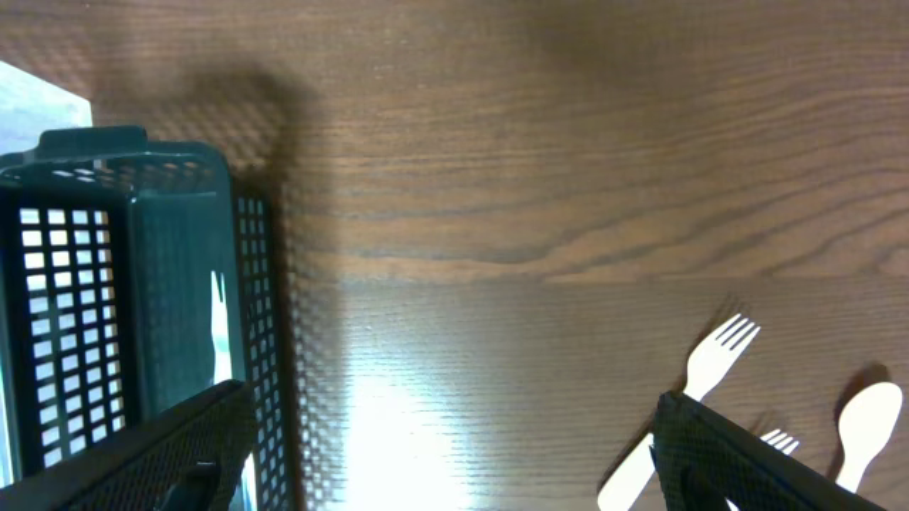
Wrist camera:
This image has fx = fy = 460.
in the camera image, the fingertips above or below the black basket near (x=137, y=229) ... Below
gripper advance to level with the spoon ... 162 millimetres
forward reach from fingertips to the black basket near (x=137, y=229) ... 219 millimetres
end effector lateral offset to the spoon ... Right: 277 millimetres
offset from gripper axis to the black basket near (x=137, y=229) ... Left: 216 millimetres, down: 44 millimetres
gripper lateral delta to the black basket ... Left: 216 millimetres
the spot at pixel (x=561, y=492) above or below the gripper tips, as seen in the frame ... Below
